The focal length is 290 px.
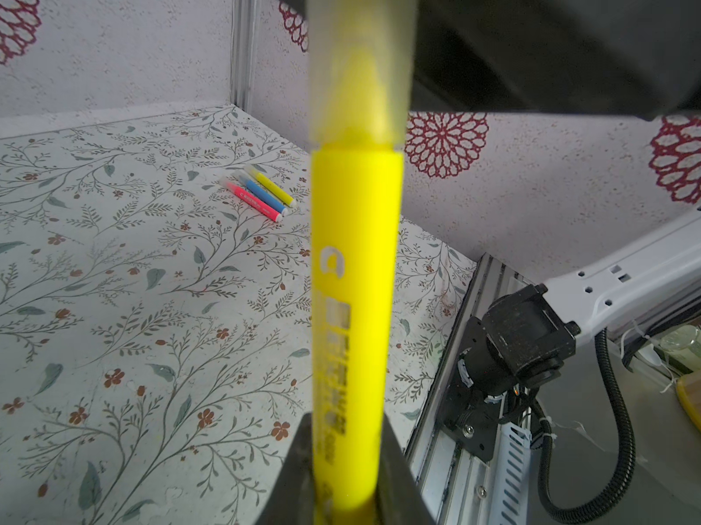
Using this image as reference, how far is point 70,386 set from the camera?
270mm

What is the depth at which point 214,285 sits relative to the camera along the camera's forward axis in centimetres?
38.8

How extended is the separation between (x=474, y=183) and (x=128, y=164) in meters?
0.633

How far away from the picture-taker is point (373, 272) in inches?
2.02

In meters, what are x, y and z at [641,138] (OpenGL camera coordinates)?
(0.438, 0.175, -0.448)

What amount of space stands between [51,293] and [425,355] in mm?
453

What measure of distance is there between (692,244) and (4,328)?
65.2 centimetres

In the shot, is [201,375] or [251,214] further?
[251,214]

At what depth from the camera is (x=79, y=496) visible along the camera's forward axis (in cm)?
22.7

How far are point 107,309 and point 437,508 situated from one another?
0.403 m

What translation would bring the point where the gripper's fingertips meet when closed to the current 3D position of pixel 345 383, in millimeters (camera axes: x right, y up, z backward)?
(1, 28, 37)

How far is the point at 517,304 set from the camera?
1.090 ft

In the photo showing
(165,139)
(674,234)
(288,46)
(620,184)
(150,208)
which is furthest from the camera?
(288,46)

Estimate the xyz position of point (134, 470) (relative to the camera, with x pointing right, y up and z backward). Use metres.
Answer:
(-0.182, -0.164, -0.248)

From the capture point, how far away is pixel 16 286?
0.310m

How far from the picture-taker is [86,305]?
0.321 m

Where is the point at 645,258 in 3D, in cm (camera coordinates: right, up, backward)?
(28.3, 0.4, -28.6)

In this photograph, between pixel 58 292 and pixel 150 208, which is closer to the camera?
pixel 58 292

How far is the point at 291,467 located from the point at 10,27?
70.0 centimetres

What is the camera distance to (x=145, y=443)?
0.261m

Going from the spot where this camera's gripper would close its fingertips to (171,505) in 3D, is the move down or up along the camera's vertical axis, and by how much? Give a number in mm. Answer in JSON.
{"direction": "down", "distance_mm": 137}

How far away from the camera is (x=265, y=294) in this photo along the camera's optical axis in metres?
0.403

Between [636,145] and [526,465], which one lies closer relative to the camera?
[526,465]

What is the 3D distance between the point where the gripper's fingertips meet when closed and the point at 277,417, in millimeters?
249

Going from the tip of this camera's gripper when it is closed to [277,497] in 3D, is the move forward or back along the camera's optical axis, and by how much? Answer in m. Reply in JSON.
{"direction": "back", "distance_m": 0.033}

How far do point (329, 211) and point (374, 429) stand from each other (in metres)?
0.045

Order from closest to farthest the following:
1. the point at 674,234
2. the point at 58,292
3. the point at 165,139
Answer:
1. the point at 674,234
2. the point at 58,292
3. the point at 165,139
